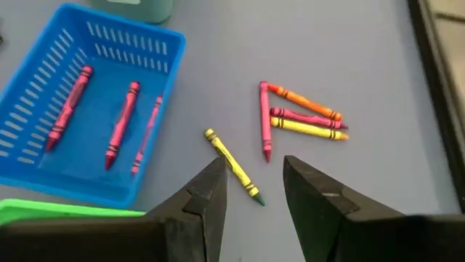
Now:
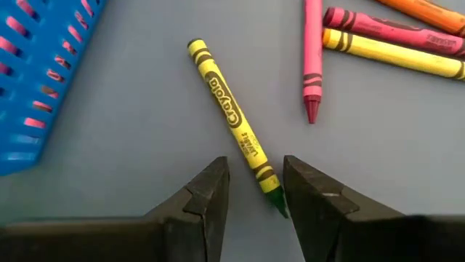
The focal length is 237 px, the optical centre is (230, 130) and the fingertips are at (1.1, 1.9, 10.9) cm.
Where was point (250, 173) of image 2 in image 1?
[242, 188]
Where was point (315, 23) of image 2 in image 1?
[266, 115]
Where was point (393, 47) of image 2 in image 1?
[302, 125]
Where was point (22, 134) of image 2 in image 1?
[128, 182]
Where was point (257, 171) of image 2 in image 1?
[246, 186]
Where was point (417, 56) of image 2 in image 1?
[313, 128]
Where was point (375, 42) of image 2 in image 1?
[294, 123]
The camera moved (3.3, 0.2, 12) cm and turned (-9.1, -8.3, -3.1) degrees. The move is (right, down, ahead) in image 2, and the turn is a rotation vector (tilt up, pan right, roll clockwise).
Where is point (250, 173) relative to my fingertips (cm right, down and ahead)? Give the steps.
Match in image 1: (242, 188)
Lens distortion: small
Without the rotation = (242, 188) rotated by (9.1, 8.3, 3.1) degrees = (274, 151)
Shift in x = 274 − 250 = 24 px
Pixels from centre = 274 − 230 = 44 px
Depth = (focal length × move right − pixels from centre × move ahead) ÷ shift = (237 × 3.3 − 44 × 12) ÷ 24 = (782.1 − 528) ÷ 24 = 254.1 ÷ 24 = 10.6 cm
Right of the camera = (x − centre x) × depth ÷ focal length = (250 − 230) × 10.6 ÷ 237 = 0.9 cm
Down from the camera = (y − centre y) × depth ÷ focal length = (173 − 130) × 10.6 ÷ 237 = 1.9 cm
Offset = (right, down, depth) − fingertips = (0.9, 1.9, 10.6) − (1.1, 1.9, 10.9) = (-0.2, 0.0, -0.3) cm
Between the fingers? yes
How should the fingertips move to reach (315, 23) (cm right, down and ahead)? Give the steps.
Match in image 1: (266, 115)
Lens distortion: small
Without the rotation = (266, 115) rotated by (9.1, 8.3, 3.1) degrees = (305, 78)
Shift in y = 78 − 23 = 55 px
Pixels from centre = 78 − 130 = -52 px
Depth = (focal length × move down − pixels from centre × move ahead) ÷ shift = (237 × 0.2 − (-52) × 12) ÷ 55 = (47.4 − (-624)) ÷ 55 = 671.4 ÷ 55 = 12.2 cm
Right of the camera = (x − centre x) × depth ÷ focal length = (315 − 230) × 12.2 ÷ 237 = 4.4 cm
Down from the camera = (y − centre y) × depth ÷ focal length = (23 − 130) × 12.2 ÷ 237 = -5.5 cm
Offset = (right, down, depth) − fingertips = (4.4, -5.5, 12.2) − (1.1, 1.9, 10.9) = (3.3, -7.4, 1.3) cm
Between the fingers? no
